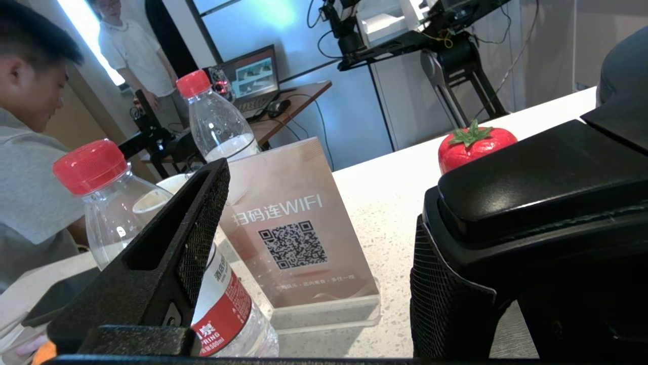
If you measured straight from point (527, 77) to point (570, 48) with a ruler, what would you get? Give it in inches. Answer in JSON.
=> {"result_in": 12.8}
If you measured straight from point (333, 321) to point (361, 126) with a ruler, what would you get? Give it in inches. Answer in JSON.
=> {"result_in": 57.9}
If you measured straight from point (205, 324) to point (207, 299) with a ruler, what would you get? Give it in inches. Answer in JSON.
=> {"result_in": 0.7}
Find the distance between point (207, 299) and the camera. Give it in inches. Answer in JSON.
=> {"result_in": 8.2}
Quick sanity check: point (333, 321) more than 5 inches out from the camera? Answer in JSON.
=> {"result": true}
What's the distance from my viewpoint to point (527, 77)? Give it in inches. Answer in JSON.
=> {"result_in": 59.0}
